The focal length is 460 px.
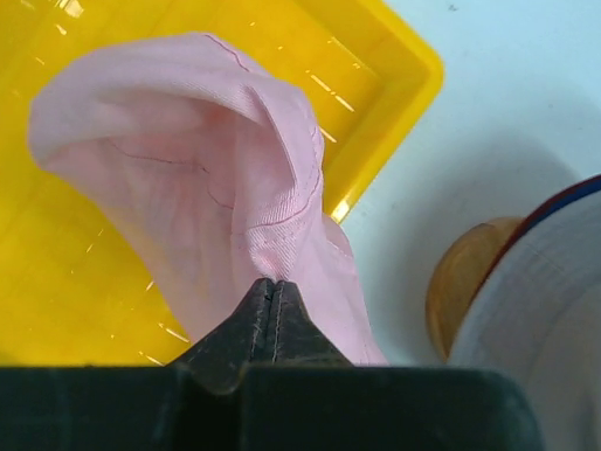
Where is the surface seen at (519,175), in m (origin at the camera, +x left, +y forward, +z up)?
(-0.192, 0.404, 0.043)

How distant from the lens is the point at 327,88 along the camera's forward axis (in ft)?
1.17

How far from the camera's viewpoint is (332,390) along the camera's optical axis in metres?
0.03

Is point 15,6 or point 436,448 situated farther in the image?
point 15,6

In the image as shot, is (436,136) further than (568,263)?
Yes

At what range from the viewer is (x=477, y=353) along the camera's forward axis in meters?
0.29

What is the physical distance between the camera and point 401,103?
32.3 centimetres

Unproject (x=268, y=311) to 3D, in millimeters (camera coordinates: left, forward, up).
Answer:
(8, 113, -21)

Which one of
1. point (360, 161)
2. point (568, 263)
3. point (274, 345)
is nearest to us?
point (274, 345)

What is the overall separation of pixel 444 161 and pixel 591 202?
12.9 cm

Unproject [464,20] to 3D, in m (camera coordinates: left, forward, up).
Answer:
(-0.133, 0.375, 0.165)

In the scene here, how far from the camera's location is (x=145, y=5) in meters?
0.32

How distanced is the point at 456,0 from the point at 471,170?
136 mm

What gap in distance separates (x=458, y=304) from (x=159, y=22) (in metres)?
0.32

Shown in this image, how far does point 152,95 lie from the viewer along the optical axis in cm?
17.3

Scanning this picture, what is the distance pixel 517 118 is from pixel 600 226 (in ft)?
0.52

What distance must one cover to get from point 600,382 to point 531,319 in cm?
5.1

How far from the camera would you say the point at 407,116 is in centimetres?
30.9

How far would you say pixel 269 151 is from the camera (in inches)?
6.33

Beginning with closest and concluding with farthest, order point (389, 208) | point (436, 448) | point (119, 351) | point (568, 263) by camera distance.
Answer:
1. point (436, 448)
2. point (568, 263)
3. point (119, 351)
4. point (389, 208)

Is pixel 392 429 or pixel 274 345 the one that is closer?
pixel 392 429

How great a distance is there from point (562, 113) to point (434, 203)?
143mm

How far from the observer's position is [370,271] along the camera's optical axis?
0.39m
